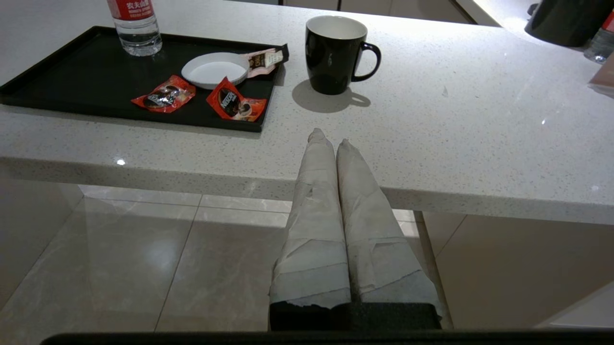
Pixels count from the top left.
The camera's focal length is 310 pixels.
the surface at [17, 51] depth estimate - 44.2 centimeters
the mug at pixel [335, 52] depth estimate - 40.7 centimeters
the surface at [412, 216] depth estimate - 137.9 centimeters
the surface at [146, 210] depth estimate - 126.3 centimeters
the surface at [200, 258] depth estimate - 115.8 centimeters
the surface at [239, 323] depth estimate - 103.1 centimeters
